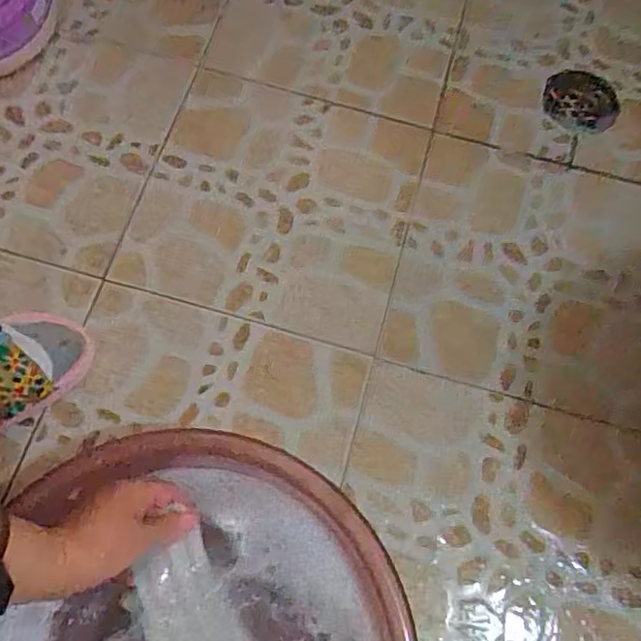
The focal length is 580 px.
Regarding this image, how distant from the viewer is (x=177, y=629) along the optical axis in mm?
436

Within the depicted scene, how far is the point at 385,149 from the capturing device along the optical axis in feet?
2.243

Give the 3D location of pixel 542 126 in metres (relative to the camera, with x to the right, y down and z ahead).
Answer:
(0.265, -0.232, 0.694)

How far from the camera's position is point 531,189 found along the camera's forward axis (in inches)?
26.36

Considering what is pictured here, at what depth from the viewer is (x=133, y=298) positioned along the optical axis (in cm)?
61.3

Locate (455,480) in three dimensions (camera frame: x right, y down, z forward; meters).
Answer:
(0.132, 0.156, 0.568)

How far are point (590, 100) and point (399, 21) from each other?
256mm

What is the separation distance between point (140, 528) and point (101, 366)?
20.3 cm

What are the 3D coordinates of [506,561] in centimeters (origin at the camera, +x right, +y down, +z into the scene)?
(17.4, 22.4, 54.2)

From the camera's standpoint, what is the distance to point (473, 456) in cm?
57.4

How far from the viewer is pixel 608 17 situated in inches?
28.76

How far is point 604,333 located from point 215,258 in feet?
1.387

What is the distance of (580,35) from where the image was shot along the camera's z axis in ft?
2.401

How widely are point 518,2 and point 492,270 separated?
37.1 centimetres

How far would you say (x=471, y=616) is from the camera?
526 mm

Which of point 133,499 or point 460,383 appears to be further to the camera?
point 460,383

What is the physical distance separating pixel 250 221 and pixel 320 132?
0.142m

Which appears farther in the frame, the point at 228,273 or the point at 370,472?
the point at 228,273

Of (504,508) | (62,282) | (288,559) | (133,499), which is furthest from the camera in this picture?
(62,282)

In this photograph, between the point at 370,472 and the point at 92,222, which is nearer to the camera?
the point at 370,472

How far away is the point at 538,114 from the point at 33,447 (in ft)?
2.185

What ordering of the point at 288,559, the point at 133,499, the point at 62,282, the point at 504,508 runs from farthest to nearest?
the point at 62,282 → the point at 504,508 → the point at 288,559 → the point at 133,499

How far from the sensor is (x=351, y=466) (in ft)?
1.868
